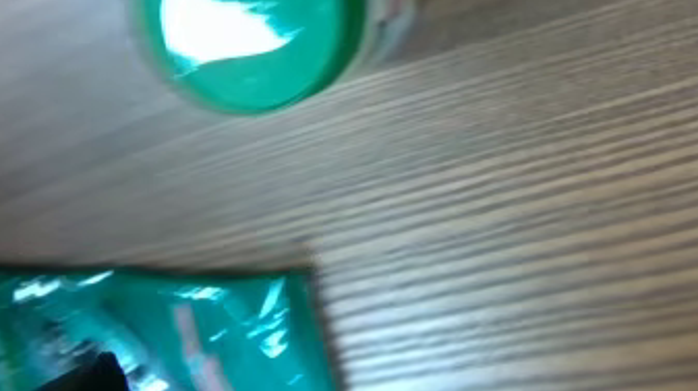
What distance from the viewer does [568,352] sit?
0.29m

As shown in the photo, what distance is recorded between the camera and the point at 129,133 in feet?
1.09

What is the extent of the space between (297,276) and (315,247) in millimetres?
16

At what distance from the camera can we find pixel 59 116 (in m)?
0.34

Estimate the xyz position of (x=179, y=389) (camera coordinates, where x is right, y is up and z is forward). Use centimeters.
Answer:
(-8.2, -9.6, 35.7)

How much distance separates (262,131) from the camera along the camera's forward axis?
305 mm

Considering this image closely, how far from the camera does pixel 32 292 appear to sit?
0.38 meters

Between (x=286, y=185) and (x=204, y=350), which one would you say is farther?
(x=204, y=350)

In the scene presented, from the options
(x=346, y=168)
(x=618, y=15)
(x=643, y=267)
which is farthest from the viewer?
(x=346, y=168)

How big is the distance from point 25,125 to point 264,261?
0.447ft

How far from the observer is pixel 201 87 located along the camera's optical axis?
0.21 m

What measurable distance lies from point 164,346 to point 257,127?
4.86 inches

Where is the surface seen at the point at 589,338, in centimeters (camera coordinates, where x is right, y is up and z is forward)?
(10.5, -6.2, 28.4)

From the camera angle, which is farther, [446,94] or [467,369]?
[467,369]

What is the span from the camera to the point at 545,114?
0.26 meters

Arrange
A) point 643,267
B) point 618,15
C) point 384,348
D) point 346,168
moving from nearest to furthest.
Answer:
point 618,15
point 643,267
point 346,168
point 384,348

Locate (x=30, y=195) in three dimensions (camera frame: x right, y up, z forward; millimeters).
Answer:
(-158, 1, 367)

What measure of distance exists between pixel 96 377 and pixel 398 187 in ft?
0.67

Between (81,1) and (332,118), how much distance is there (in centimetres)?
12.7

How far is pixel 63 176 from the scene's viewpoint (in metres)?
0.35

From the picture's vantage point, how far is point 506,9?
0.25 metres

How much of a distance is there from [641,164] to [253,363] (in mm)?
199
